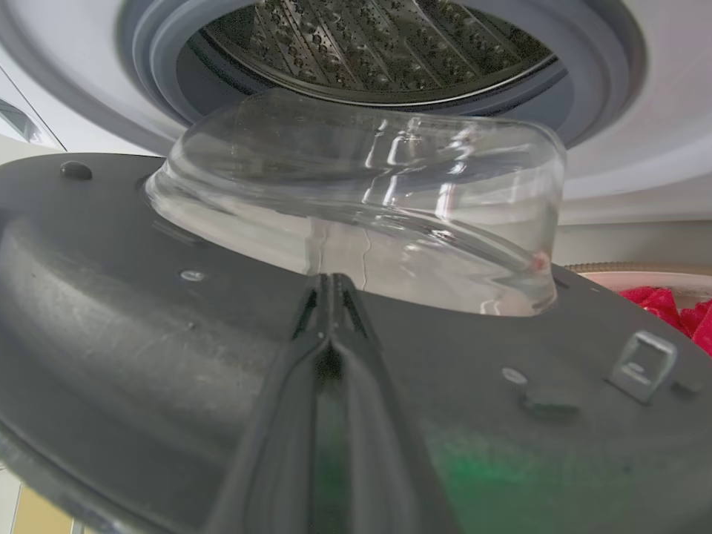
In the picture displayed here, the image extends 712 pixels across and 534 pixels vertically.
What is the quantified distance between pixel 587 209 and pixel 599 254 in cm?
9.3

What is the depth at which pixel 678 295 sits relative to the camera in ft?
1.504

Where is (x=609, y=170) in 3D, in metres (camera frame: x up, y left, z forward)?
(0.085, -0.220, 0.336)

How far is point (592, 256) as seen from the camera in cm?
51.2

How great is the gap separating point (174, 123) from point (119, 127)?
0.193ft

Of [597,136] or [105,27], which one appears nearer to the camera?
[105,27]

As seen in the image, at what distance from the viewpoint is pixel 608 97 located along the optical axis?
0.775 feet

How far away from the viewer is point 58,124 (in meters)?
0.313

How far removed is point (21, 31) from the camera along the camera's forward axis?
190 millimetres

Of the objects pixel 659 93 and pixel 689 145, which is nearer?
pixel 659 93

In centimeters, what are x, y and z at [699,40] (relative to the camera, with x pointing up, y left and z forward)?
(10.7, -16.2, 17.7)

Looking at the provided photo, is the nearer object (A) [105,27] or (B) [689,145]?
(A) [105,27]

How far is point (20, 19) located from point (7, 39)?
0.021 meters

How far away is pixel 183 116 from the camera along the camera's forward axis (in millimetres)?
312

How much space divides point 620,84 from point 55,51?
34.8 centimetres

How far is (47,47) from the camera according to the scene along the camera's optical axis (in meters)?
0.210

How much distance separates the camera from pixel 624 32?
0.181 metres
